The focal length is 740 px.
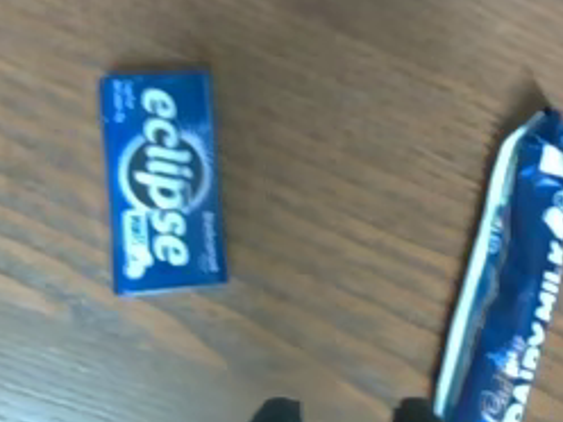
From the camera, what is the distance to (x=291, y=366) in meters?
0.286

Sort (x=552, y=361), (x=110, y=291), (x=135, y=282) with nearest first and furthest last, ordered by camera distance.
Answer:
(x=135, y=282), (x=110, y=291), (x=552, y=361)

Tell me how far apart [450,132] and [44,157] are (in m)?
0.161

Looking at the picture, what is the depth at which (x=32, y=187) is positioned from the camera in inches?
10.82

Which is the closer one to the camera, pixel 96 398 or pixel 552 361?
pixel 96 398

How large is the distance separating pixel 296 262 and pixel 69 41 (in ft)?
0.393

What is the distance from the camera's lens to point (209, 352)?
28.1 centimetres

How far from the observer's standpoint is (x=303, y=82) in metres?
0.296

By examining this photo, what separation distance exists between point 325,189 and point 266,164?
0.025 metres

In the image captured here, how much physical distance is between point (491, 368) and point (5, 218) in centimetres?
18.6

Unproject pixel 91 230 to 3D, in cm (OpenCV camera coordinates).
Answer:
(-6.9, 0.7, 27.7)

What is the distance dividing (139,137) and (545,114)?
16.0 centimetres

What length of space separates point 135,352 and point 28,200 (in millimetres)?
67

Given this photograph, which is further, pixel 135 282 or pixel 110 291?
pixel 110 291

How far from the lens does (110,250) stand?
278mm

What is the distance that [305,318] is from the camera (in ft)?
0.946

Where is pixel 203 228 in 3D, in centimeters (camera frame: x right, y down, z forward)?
(-2.7, 0.6, 26.2)

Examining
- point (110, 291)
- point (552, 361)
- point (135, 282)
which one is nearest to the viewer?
point (135, 282)

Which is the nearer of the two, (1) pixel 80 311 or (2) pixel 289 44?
(1) pixel 80 311

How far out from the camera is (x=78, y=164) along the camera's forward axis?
0.913 feet

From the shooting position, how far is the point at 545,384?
0.998ft

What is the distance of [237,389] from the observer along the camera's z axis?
282mm

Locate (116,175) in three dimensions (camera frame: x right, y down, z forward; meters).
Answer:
(-0.056, -0.012, 0.258)
